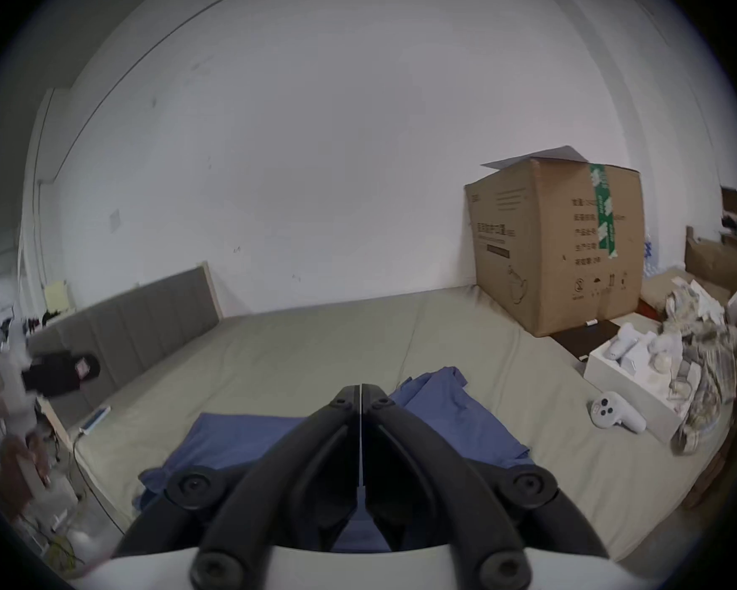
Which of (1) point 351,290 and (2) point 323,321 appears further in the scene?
(1) point 351,290

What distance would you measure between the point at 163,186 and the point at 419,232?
170.4cm

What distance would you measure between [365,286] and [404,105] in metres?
0.944

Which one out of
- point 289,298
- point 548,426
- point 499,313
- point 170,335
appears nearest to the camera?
point 548,426

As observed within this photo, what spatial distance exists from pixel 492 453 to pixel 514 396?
0.156 metres

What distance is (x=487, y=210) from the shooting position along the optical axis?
33.03 inches

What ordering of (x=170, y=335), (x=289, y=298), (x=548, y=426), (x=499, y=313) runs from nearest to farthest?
1. (x=548, y=426)
2. (x=499, y=313)
3. (x=170, y=335)
4. (x=289, y=298)

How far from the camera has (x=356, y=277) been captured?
119.8 centimetres

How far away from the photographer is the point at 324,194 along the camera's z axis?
1087 millimetres

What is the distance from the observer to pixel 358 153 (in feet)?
3.325

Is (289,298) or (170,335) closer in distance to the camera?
(170,335)

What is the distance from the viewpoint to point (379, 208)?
3.577 feet

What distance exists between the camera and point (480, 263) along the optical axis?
1039 millimetres

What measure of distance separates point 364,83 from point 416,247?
35.41 inches

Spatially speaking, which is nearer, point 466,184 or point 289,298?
point 466,184

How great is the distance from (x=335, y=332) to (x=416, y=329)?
29.1 centimetres

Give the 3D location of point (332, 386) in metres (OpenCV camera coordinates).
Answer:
(-0.085, 0.224, 0.552)

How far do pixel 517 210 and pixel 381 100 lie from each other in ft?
2.794

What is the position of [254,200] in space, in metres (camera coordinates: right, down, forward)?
(-0.611, -0.505, 1.118)

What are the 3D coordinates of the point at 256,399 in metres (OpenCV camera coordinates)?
(-0.279, 0.266, 0.522)

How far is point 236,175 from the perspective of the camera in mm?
1079

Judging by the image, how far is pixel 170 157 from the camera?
3.452ft

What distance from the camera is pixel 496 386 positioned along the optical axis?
44.4 cm
